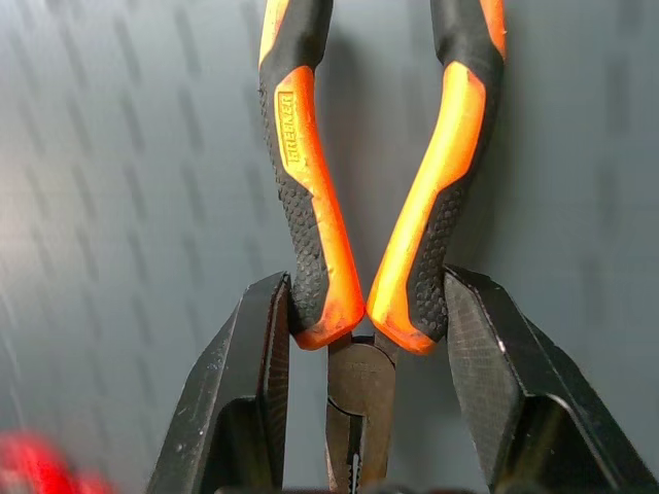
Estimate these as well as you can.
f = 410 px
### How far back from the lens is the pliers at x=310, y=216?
0.089 metres

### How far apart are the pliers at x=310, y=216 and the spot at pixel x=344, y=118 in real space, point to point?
0.045 metres

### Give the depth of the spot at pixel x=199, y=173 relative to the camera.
0.136 metres

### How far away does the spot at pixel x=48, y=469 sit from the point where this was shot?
0.179 metres

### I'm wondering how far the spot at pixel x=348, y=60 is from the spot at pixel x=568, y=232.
0.078 metres

